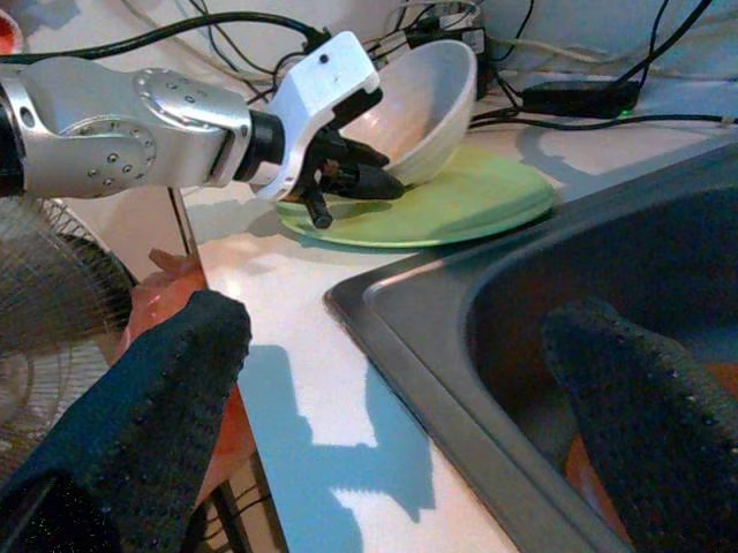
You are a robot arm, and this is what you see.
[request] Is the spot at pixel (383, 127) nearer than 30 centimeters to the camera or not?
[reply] no
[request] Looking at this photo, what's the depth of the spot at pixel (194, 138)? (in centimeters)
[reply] 25.8 centimeters
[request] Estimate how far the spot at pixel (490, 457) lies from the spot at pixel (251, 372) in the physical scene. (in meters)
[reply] 0.136 meters
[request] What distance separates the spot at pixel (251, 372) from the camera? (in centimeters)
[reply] 25.5 centimeters
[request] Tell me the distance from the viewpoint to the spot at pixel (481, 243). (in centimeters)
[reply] 32.4 centimeters
